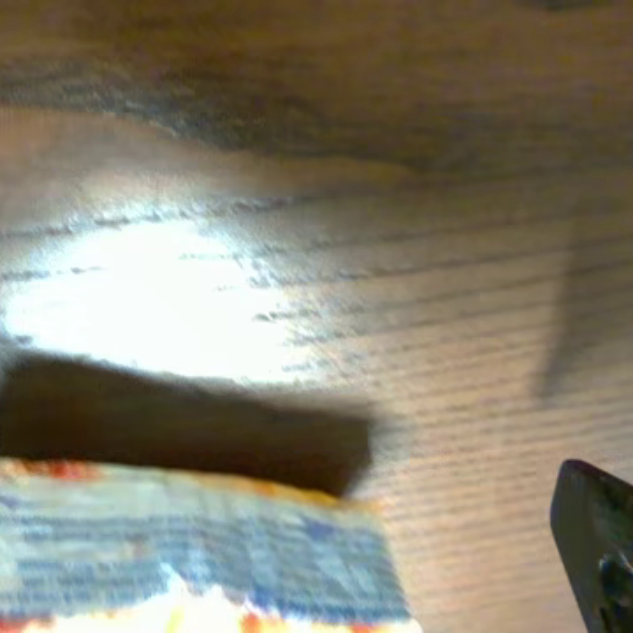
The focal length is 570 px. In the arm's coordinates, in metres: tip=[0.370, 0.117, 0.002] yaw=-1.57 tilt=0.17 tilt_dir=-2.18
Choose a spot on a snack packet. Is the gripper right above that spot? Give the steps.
Snack packet: at (108, 547)
Going straight down, the gripper lands at: (248, 523)
Gap right in the picture ~ -0.022 m
Gap up in the picture ~ 0.005 m (as if seen from straight overhead; perspective puts the point's pixel below the landing spot)
Picture right, in the arm's axes = (cos(yaw), sin(yaw)) = (cos(-1.57), sin(-1.57)) = (0.001, -1.000)
Picture up, in the arm's axes = (-sin(yaw), cos(yaw)) = (1.000, 0.001)
Move = gap right * picture right + gap up * picture up = -0.022 * (0.001, -1.000) + 0.005 * (1.000, 0.001) = (0.005, 0.022) m
Goal = tip + move = (0.370, 0.117) + (0.005, 0.022) = (0.375, 0.139) m
Length of the move = sqrt(0.005**2 + 0.022**2) = 0.023 m
Lined up (within 0.02 m)? 0.023 >= 0.02, so no
